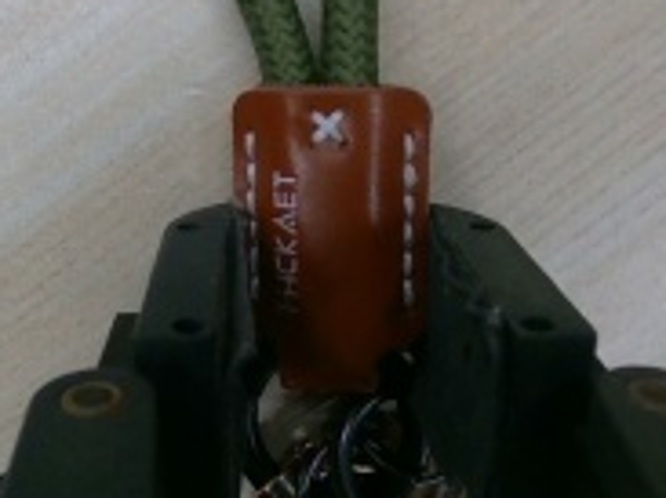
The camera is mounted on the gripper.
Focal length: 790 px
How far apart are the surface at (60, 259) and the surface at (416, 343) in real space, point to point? 5.2 centimeters
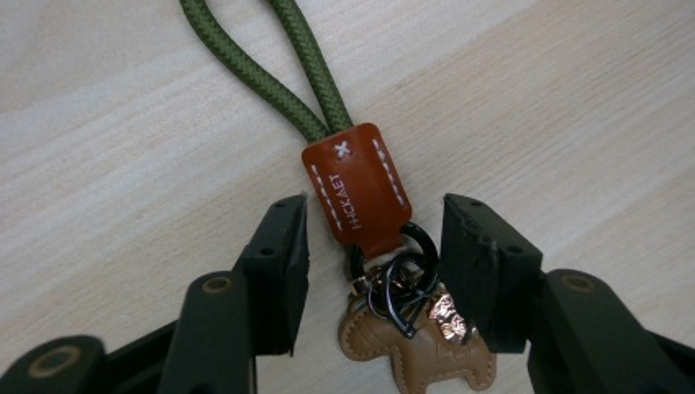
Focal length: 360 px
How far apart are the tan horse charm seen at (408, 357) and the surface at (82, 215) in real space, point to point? 11.8 centimeters
